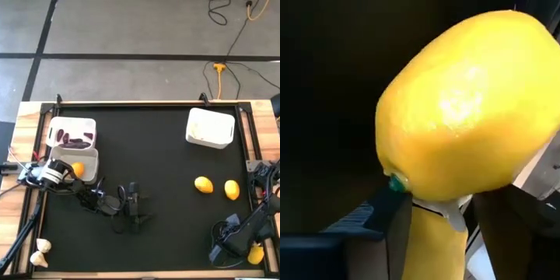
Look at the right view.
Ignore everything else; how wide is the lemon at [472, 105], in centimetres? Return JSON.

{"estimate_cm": 5.7}

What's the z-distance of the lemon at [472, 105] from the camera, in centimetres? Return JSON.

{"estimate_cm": 6.4}

